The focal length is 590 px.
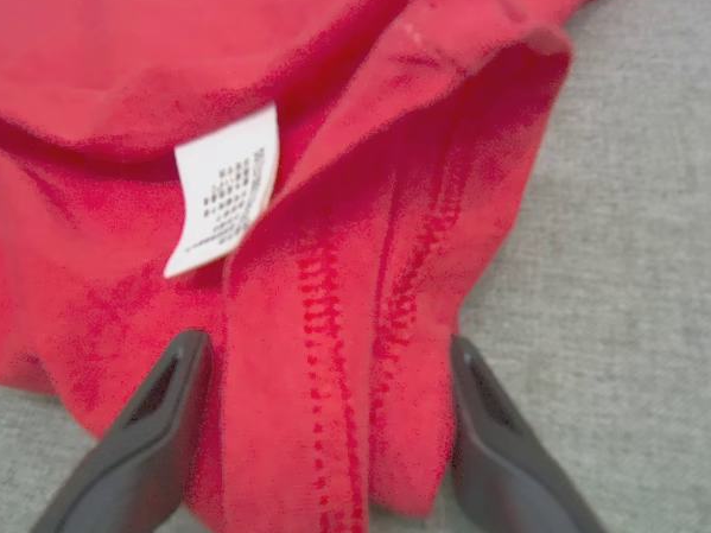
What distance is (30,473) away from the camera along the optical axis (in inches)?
4.14

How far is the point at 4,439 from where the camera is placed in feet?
0.36

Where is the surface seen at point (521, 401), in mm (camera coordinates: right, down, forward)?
(29, 24, 102)

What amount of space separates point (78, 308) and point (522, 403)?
0.284 ft

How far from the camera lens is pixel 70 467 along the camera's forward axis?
4.11 inches

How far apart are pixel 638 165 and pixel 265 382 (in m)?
0.10

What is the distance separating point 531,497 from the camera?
0.234ft

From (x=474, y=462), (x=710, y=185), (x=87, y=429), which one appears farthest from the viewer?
(x=710, y=185)

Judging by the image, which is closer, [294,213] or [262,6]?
[294,213]

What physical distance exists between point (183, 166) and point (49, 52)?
0.10 meters

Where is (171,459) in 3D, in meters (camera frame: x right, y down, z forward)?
(-0.027, 0.028, 0.081)

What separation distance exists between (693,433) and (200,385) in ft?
0.27

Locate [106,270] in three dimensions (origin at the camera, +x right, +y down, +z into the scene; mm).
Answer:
(-52, 0, 120)

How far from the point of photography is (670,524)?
0.09 m

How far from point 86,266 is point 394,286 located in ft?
0.21

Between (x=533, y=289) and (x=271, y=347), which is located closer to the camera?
(x=271, y=347)

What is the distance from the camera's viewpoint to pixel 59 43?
0.628ft

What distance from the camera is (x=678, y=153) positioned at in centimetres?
13.6

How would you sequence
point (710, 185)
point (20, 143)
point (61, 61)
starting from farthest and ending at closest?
point (61, 61), point (20, 143), point (710, 185)

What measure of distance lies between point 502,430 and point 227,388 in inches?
1.66

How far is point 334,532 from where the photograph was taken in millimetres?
83

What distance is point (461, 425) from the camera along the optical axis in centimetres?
8.6
